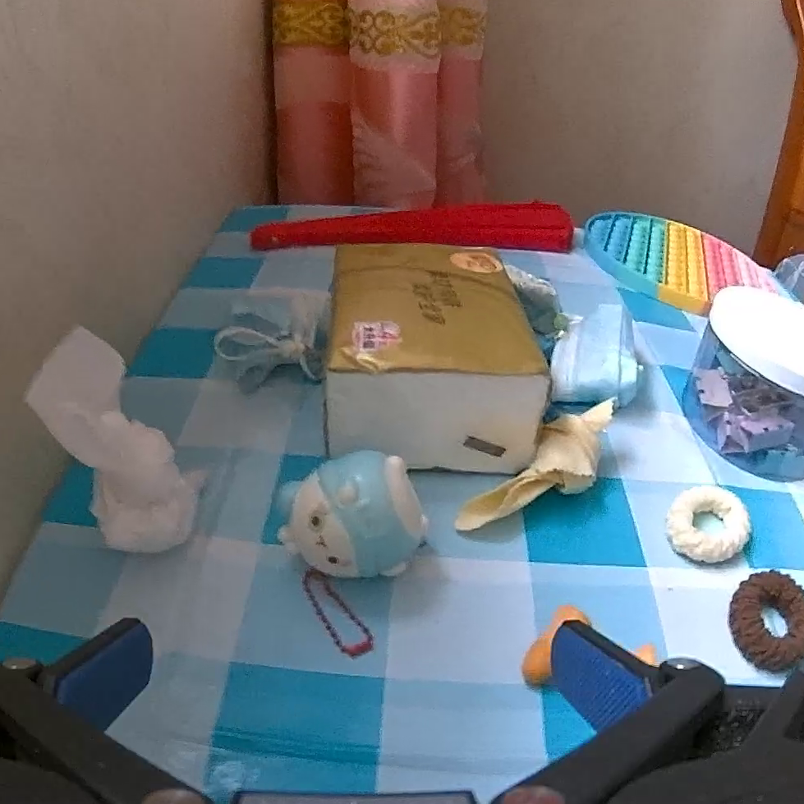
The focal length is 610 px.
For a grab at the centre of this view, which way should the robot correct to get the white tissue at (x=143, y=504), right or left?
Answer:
Left
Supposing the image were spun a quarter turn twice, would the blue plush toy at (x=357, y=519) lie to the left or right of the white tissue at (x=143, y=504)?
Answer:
Left
